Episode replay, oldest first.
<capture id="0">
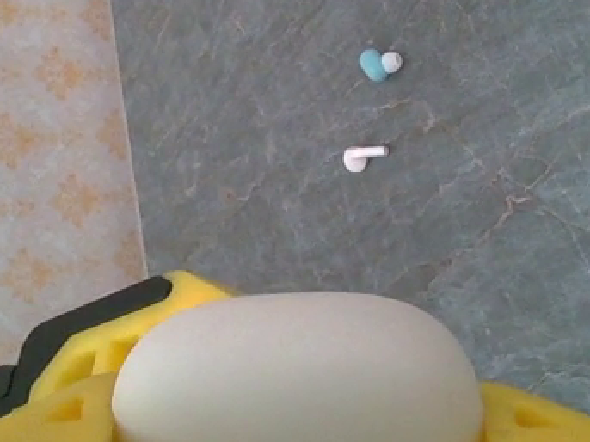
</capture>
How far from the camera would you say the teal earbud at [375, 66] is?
Depth: 0.395 m.
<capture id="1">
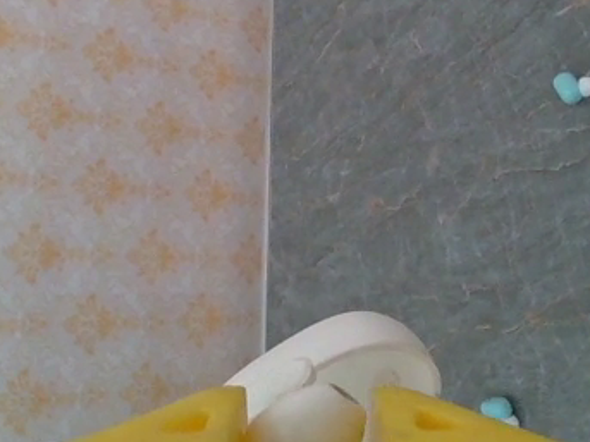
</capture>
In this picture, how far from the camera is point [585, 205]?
It's 0.409 m away.
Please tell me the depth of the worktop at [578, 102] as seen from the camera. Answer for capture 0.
Its depth is about 0.312 m.
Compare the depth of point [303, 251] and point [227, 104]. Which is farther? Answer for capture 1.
Point [227, 104] is deeper.
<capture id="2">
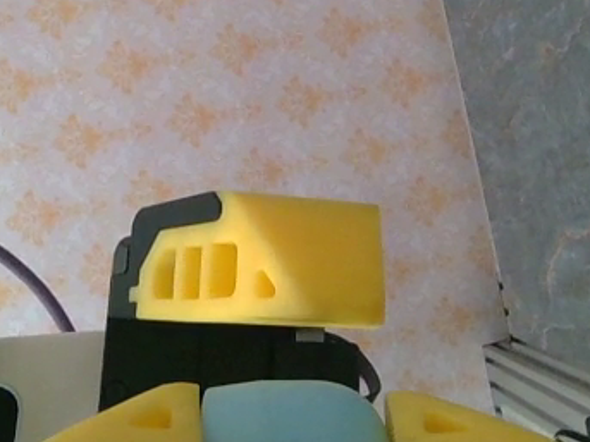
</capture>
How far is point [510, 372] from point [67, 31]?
They're about 0.605 m apart.
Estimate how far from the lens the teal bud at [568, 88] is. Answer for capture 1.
0.406 m or so.
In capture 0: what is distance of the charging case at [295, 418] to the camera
It's about 0.073 m away.
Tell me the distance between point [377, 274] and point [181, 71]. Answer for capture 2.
Around 0.654 m, point to point.
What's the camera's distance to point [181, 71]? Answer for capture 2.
About 0.740 m from the camera.
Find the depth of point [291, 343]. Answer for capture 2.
Roughly 0.187 m.
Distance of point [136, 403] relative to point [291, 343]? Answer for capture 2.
Around 0.103 m.
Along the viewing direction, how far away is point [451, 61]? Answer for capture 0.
Somewhere near 0.365 m.
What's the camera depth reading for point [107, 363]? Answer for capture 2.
That's 0.172 m.
